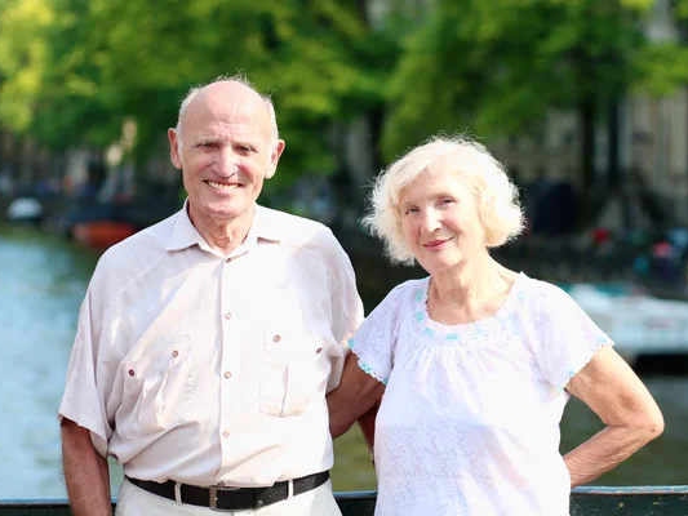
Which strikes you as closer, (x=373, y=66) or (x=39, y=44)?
(x=373, y=66)

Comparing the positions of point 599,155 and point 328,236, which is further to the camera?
point 599,155

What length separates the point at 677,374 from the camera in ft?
74.7

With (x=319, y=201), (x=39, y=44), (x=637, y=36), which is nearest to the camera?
(x=637, y=36)

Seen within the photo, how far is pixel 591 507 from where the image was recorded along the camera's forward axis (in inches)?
158

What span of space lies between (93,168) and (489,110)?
4531 cm

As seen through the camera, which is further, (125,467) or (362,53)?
(362,53)

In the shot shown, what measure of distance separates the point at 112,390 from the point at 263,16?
27.2 m

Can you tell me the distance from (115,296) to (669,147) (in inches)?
1189

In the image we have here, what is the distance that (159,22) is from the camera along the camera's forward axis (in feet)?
98.9

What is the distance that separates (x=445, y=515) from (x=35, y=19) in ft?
208

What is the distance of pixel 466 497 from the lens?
344 centimetres

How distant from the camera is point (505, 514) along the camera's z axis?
3.44 metres

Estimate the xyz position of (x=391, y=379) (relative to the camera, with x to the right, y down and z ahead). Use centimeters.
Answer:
(11, 29, 361)

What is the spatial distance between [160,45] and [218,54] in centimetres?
145

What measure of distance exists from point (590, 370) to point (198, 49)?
88.0 feet

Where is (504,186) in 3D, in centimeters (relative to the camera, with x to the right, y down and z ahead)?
(38, -17, 358)

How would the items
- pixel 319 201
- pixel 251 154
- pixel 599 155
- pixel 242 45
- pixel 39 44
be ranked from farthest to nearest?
pixel 39 44
pixel 319 201
pixel 599 155
pixel 242 45
pixel 251 154

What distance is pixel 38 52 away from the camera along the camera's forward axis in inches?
2509

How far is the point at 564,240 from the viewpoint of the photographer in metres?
27.3

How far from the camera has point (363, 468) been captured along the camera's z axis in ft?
60.7

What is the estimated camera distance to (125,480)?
372 centimetres

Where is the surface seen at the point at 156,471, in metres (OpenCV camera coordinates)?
(-0.45, 0.51, 3.59)
